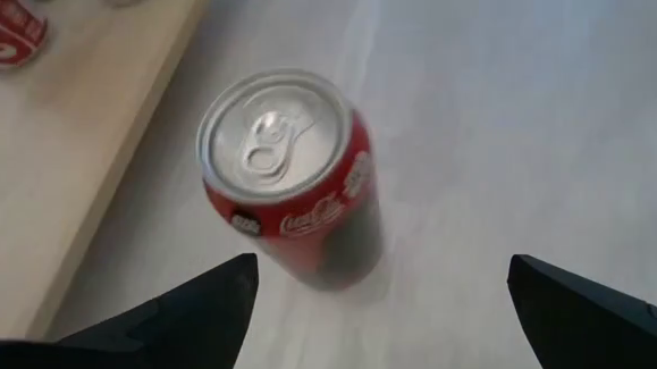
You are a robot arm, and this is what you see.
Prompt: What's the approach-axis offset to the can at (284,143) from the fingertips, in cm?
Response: 2.2 centimeters

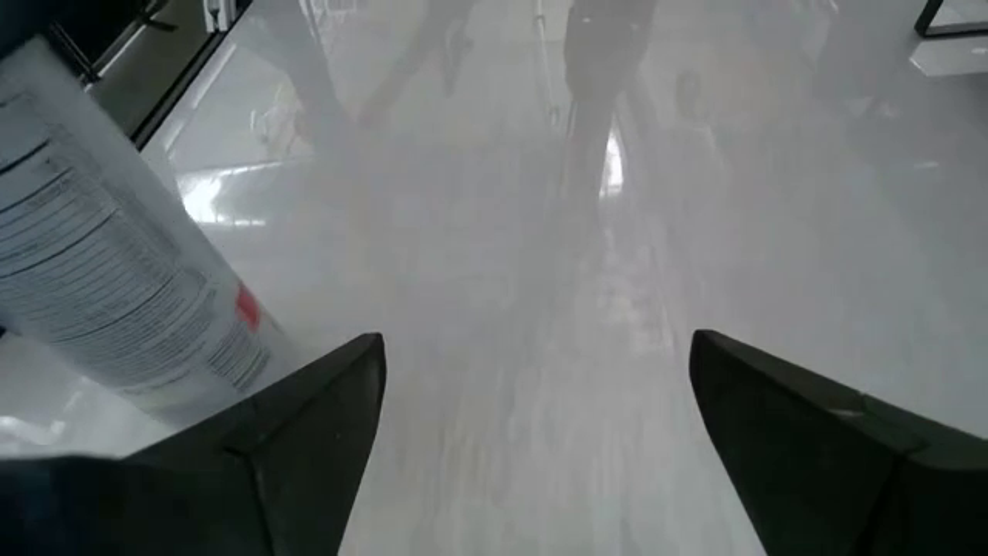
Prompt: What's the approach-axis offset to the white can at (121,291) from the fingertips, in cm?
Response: 2.9 centimeters

